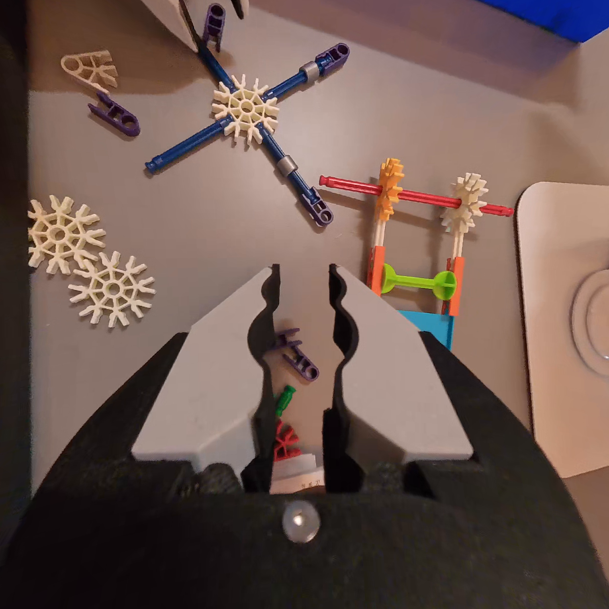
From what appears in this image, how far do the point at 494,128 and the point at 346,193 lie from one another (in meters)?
0.14

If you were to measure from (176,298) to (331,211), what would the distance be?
10.6cm

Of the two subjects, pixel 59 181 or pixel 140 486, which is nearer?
pixel 140 486

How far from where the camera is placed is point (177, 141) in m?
0.18

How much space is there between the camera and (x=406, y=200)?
0.712 ft

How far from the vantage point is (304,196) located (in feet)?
0.62

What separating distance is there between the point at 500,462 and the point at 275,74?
22.2 centimetres

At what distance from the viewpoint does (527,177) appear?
9.76 inches

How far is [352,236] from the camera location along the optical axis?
205mm

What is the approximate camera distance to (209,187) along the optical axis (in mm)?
181

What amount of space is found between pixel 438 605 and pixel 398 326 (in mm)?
64

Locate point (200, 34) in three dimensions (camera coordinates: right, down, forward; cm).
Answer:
(-5.9, -15.5, 18.1)

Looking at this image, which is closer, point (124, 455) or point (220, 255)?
point (124, 455)

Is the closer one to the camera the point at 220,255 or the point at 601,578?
the point at 601,578

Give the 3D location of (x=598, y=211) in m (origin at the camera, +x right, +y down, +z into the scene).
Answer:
(0.243, -0.078, 0.263)

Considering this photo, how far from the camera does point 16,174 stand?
5.76 inches

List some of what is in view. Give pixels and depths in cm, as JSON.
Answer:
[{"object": "white board", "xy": [592, 310], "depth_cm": 24.9}, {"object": "purple clip", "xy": [302, 364], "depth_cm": 19.4}]

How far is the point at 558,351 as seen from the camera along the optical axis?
248 millimetres
